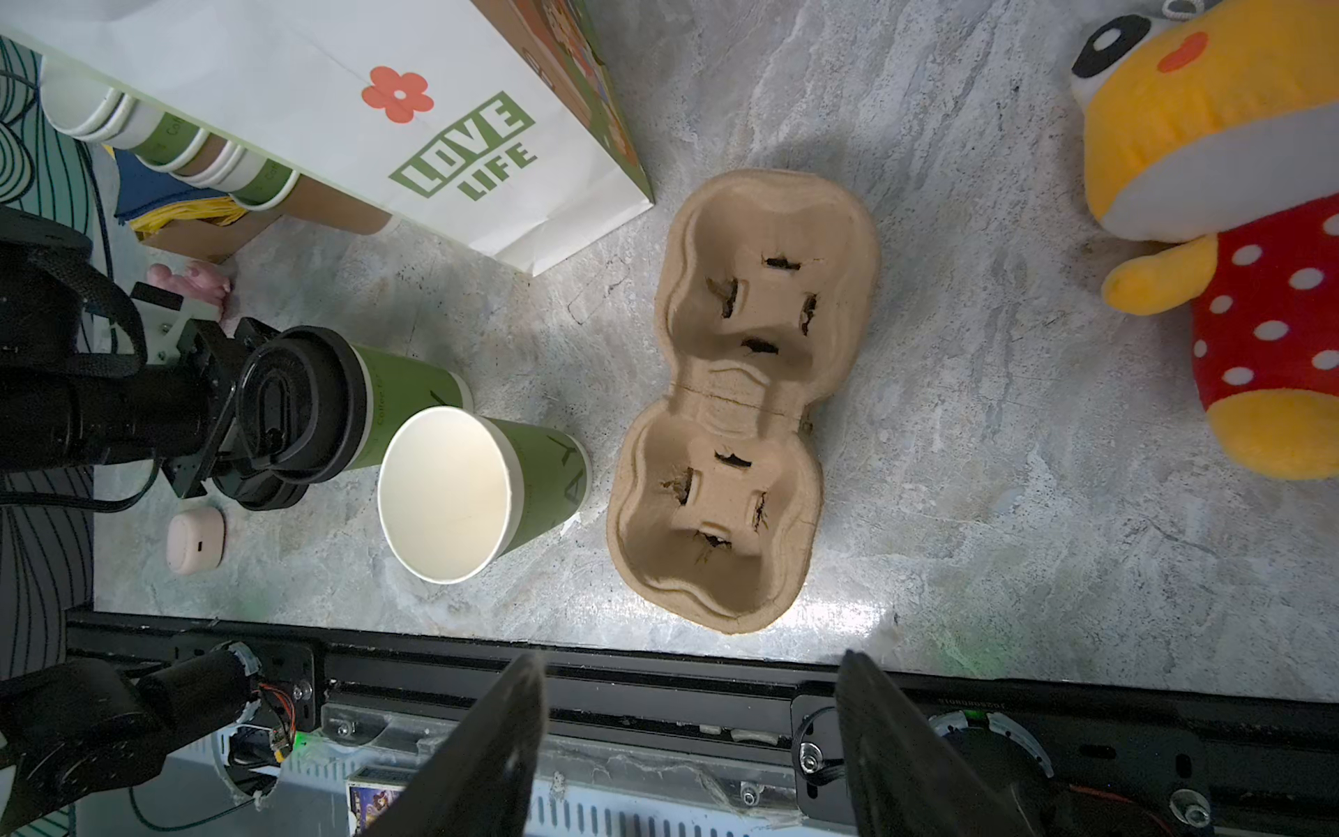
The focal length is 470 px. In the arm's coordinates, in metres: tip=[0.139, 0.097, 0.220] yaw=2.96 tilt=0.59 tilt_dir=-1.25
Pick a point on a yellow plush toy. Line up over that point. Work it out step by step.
Yellow plush toy: at (1206, 97)
Where the gripper would land: (773, 535)
Offset right in the picture ≈ 0.171 m
Offset up in the picture ≈ 0.171 m
Picture right, in the arm's axes = (cos(yaw), sin(yaw)) = (cos(2.96), sin(2.96)) = (-0.984, 0.181)
Picture up, in the arm's axes = (-sin(yaw), cos(yaw)) = (-0.181, -0.984)
Move = offset right × picture right + offset up × picture up = 0.171 × (-0.984, 0.181) + 0.171 × (-0.181, -0.984) = (-0.199, -0.137) m
New position = tip + move = (0.139, 0.097) + (-0.199, -0.137) = (-0.060, -0.040) m
Length of the move = √((-0.199)² + (-0.137)²) = 0.242 m
Lined up before moving (within 0.02 m)? 0.242 ≥ 0.02, so no
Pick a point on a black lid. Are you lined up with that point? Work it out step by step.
Black lid: at (300, 390)
Where the gripper would land: (773, 535)
Offset right in the picture ≈ -0.259 m
Offset up in the picture ≈ 0.069 m
Picture right, in the arm's axes = (cos(yaw), sin(yaw)) = (cos(2.96), sin(2.96)) = (-0.984, 0.181)
Picture up, in the arm's axes = (-sin(yaw), cos(yaw)) = (-0.181, -0.984)
Move = offset right × picture right + offset up × picture up = -0.259 × (-0.984, 0.181) + 0.069 × (-0.181, -0.984) = (0.242, -0.115) m
New position = tip + move = (0.139, 0.097) + (0.242, -0.115) = (0.381, -0.018) m
Length of the move = √(0.242² + (-0.115)²) = 0.268 m
Lined up (within 0.02 m)? 0.268 ≥ 0.02, so no
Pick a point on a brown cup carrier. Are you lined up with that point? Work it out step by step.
Brown cup carrier: at (769, 274)
Where the gripper would land: (773, 535)
Offset right in the picture ≈ -0.006 m
Offset up in the picture ≈ 0.131 m
Picture right, in the arm's axes = (cos(yaw), sin(yaw)) = (cos(2.96), sin(2.96)) = (-0.984, 0.181)
Picture up, in the arm's axes = (-sin(yaw), cos(yaw)) = (-0.181, -0.984)
Move = offset right × picture right + offset up × picture up = -0.006 × (-0.984, 0.181) + 0.131 × (-0.181, -0.984) = (-0.018, -0.130) m
New position = tip + move = (0.139, 0.097) + (-0.018, -0.130) = (0.121, -0.033) m
Length of the move = √((-0.018)² + (-0.130)²) = 0.131 m
Lined up (within 0.02 m)? 0.131 ≥ 0.02, so no
